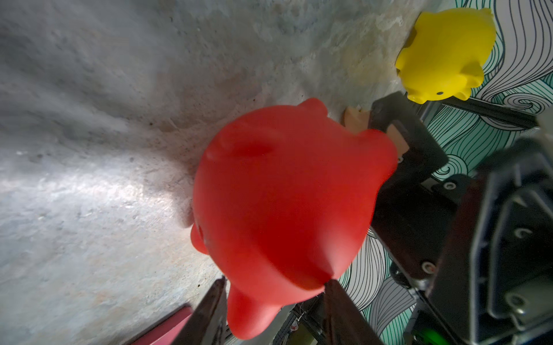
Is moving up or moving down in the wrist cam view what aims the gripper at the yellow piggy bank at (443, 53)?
up
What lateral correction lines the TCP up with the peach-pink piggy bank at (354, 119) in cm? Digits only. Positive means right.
+10.6
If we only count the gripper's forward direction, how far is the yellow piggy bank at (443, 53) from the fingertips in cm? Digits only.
24.3
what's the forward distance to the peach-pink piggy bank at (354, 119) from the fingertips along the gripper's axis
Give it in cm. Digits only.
19.2
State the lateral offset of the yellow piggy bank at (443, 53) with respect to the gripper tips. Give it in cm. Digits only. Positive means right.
+23.3
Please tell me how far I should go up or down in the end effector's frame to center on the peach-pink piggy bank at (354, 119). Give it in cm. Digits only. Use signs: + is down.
-3.6
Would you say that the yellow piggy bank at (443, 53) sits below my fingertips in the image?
no
